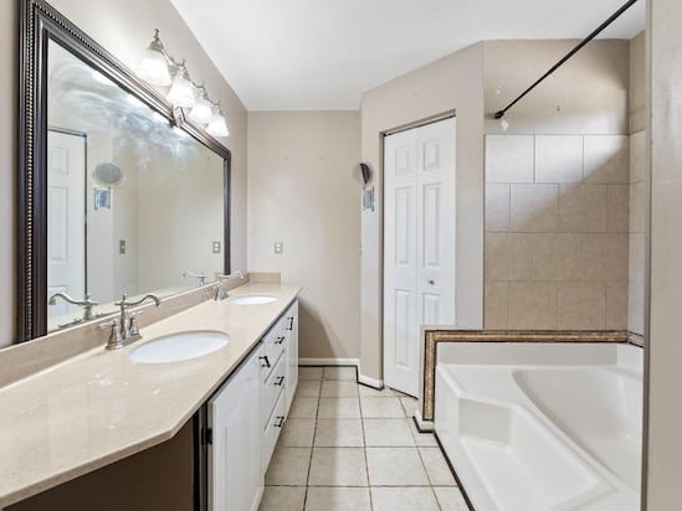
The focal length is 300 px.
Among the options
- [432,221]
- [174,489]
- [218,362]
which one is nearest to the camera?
[174,489]

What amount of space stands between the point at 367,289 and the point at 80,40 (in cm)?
218

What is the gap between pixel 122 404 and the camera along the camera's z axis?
77cm

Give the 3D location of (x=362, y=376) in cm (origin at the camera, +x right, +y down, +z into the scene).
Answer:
(18, 104, 264)

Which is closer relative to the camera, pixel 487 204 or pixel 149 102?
pixel 149 102

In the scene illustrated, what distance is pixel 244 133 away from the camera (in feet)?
9.30

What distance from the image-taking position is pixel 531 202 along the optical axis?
1890 mm

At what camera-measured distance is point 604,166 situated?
188 centimetres

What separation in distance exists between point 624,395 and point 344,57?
272 cm

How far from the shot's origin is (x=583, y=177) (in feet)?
6.16

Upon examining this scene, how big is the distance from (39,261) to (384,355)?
2.23 m

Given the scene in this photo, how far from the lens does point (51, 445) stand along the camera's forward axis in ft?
2.00

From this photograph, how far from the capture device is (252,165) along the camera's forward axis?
2.95 meters

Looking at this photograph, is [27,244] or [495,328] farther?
[495,328]

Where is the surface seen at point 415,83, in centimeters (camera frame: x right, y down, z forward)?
(55, -127, 225)

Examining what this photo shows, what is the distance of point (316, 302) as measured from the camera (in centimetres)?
301

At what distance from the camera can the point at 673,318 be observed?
1.33ft

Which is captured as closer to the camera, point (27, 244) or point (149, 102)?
point (27, 244)

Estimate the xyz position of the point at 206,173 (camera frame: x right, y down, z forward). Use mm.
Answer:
(-930, -574, 2101)

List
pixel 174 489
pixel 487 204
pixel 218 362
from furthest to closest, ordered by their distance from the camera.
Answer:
pixel 487 204
pixel 218 362
pixel 174 489

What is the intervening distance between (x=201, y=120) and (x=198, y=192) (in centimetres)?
45

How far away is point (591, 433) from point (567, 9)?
234 cm

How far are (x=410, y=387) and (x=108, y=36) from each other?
2.68 m
